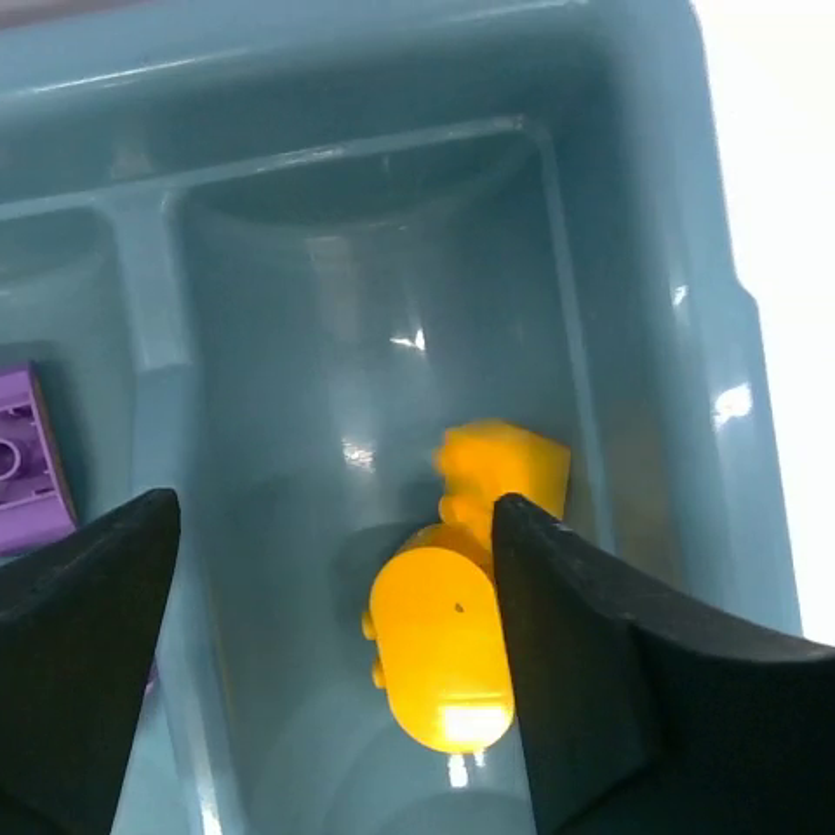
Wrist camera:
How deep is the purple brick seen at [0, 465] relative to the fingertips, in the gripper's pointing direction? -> Approx. 1.7 inches.
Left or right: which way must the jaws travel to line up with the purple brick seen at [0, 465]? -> left
